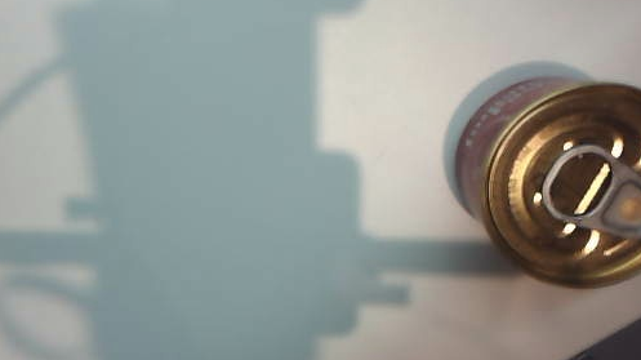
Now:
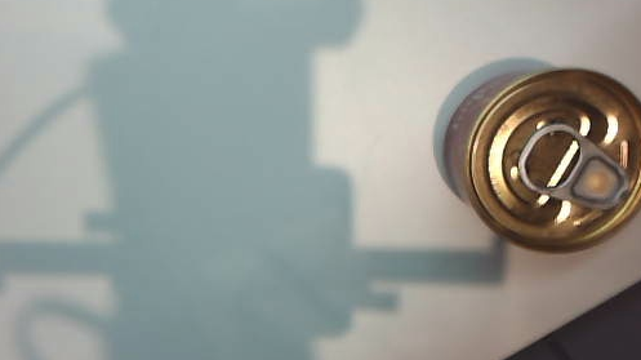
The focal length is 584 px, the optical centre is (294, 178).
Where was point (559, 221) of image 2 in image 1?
[586, 251]
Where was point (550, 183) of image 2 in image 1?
[577, 211]
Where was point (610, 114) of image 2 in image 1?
out of view
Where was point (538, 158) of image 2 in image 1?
[564, 183]
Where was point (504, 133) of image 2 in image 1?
[526, 156]
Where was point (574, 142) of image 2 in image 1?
[605, 165]
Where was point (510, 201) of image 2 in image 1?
[531, 231]
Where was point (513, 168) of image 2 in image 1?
[537, 194]
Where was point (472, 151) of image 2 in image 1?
[489, 176]
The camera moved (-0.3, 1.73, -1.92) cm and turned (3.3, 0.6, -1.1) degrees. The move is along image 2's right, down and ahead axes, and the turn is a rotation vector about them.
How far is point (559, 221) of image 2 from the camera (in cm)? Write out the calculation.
Match in image 1: (586, 251)
Lens distortion: small
With the camera's turn undone = (586, 251) rotated by (-3.3, -0.6, 1.1) degrees = (579, 291)
Parallax in y = 291 − 221 = 70 px
Pixels from centre = 291 − 178 = 113 px
Depth = (focal length × move down − pixels from centre × move ahead) ÷ parallax = (584 × 1.73 − 113 × (-1.92)) ÷ 70 = (1010.32 − (-216.96)) ÷ 70 = 1227.28 ÷ 70 = 17.5 cm
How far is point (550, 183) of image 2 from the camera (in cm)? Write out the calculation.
Match in image 1: (577, 211)
Lens distortion: small
With the camera's turn undone = (577, 211) rotated by (-3.3, -0.6, 1.1) degrees = (570, 250)
Parallax in y = 250 − 183 = 67 px
Pixels from centre = 250 − 178 = 72 px
Depth = (focal length × move down − pixels from centre × move ahead) ÷ parallax = (584 × 1.73 − 72 × (-1.92)) ÷ 67 = (1010.32 − (-138.24)) ÷ 67 = 1148.56 ÷ 67 = 17.1 cm
